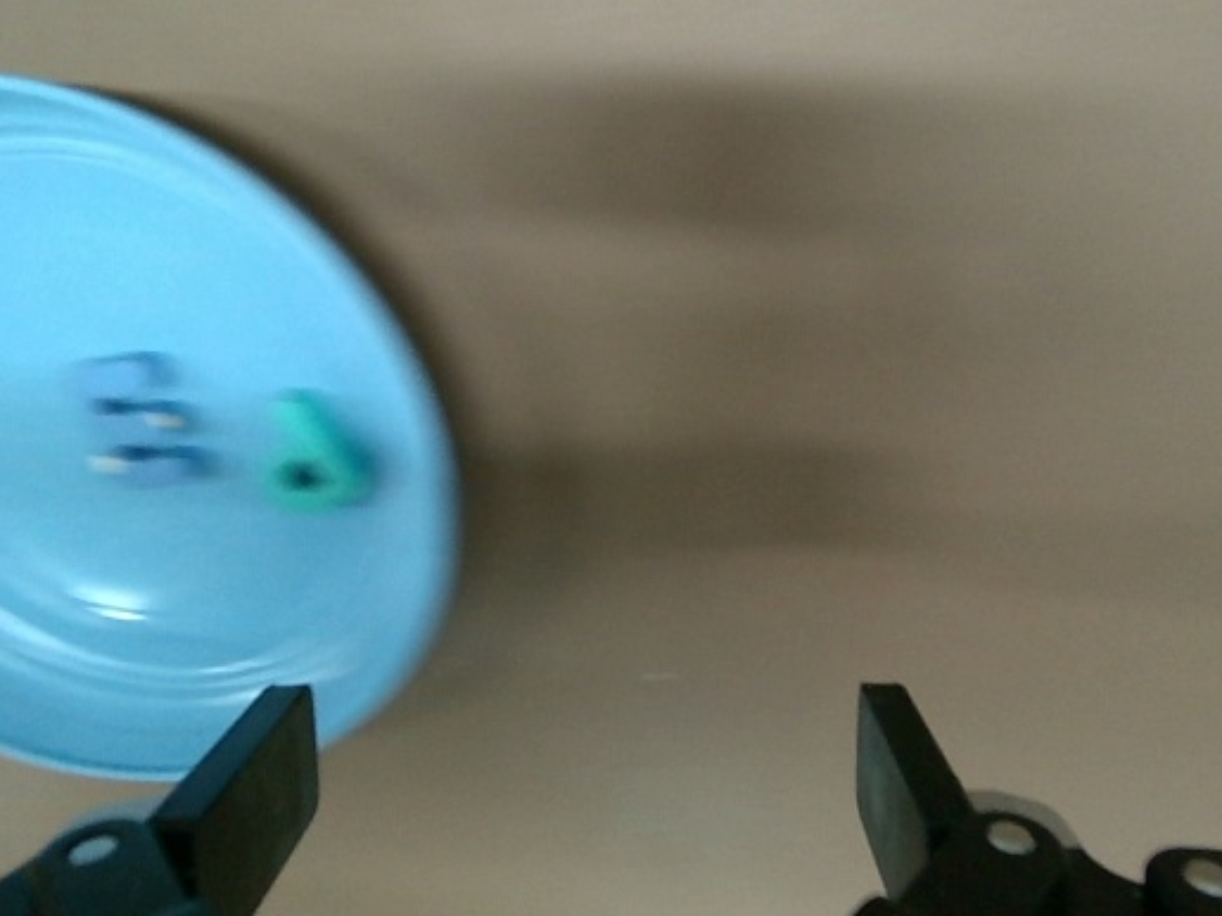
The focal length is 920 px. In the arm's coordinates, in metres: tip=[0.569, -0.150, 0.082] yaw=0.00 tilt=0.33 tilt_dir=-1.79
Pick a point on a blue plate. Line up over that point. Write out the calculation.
Blue plate: at (110, 304)
Spot straight below the gripper: (633, 454)
Error right in the picture ≈ -0.134 m
Error up in the picture ≈ 0.045 m
Picture right, in the arm's axes = (cos(yaw), sin(yaw)) = (cos(0.00), sin(0.00)) = (1.000, 0.000)
Picture up, in the arm's axes = (-sin(yaw), cos(yaw)) = (0.000, 1.000)
Move = error right × picture right + error up × picture up = -0.134 × (1.000, 0.000) + 0.045 × (0.000, 1.000) = (-0.134, 0.045) m
New position = tip + move = (0.569, -0.150) + (-0.134, 0.045) = (0.435, -0.105) m
Distance to move = √((-0.134)² + 0.045²) = 0.141 m
Lined up before moving (within 0.02 m)? 0.141 ≥ 0.02, so no
